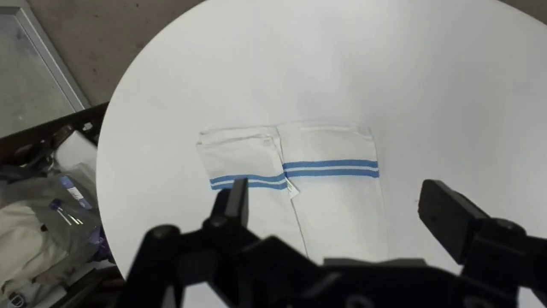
1. From where the camera is, is the small white label seen at column 293, row 189 the more distant one compared to the surface at column 310, row 31?
Yes
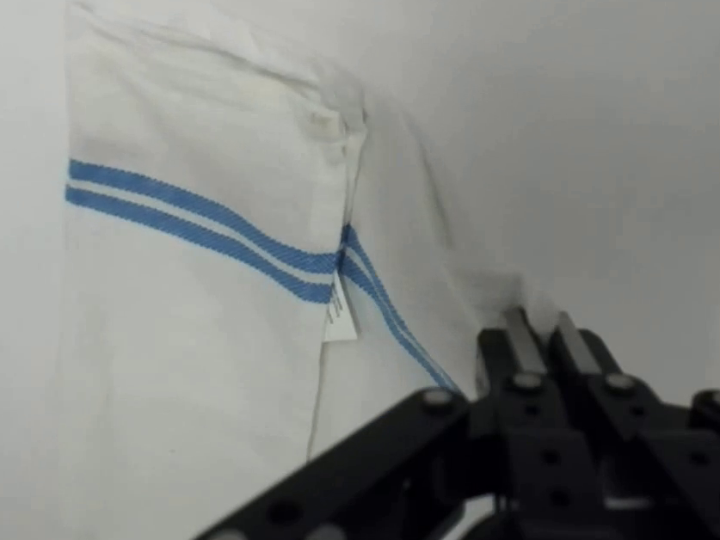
2. From where the camera is, is the small white tag seen at column 341, row 313 the more distant one compared to the surface at column 433, row 471?
Yes
